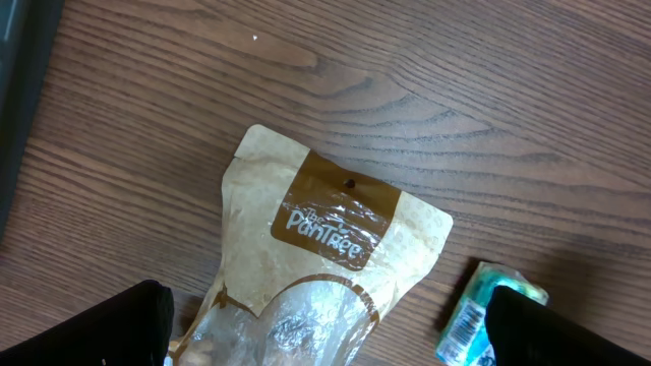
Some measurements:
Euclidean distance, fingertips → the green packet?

Around 0.18 metres

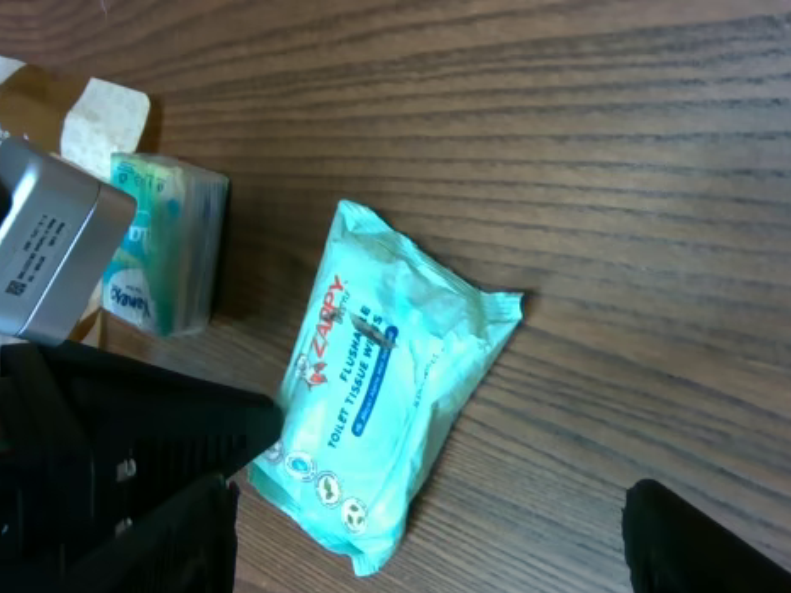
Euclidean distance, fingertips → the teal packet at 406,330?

Around 0.09 metres

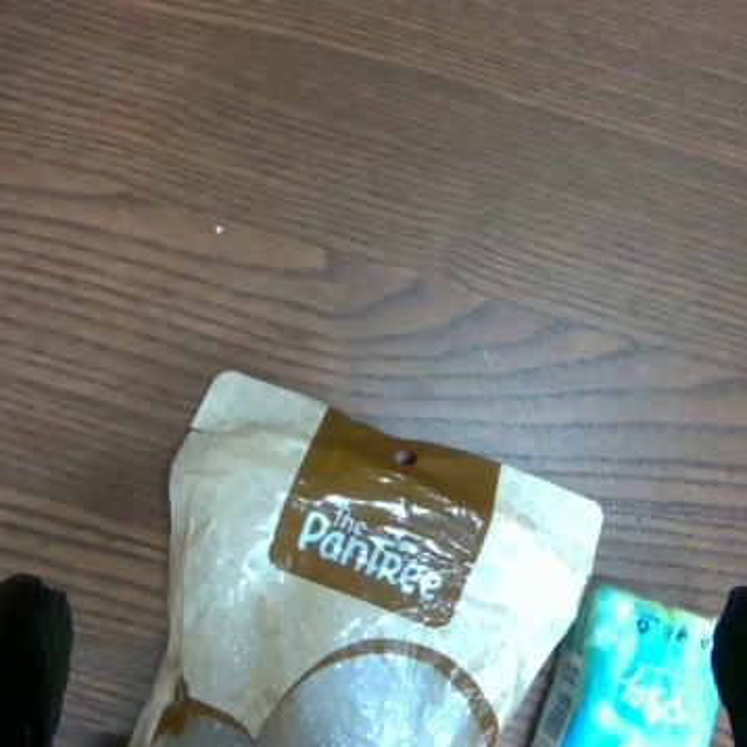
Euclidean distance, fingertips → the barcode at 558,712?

Around 0.18 metres

